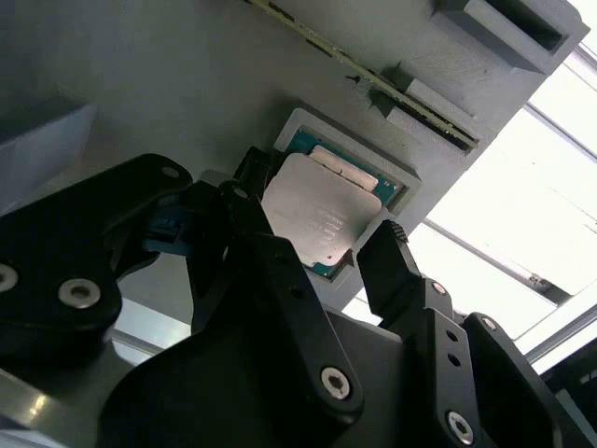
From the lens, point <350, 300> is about 18.9 centimeters away.
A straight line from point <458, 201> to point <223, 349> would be 13.3 centimeters long.
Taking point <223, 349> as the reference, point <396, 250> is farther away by 6.5 centimeters.
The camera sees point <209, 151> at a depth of 15.0 centimeters.
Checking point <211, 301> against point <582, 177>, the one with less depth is point <211, 301>.
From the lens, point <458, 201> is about 16.6 centimeters away.
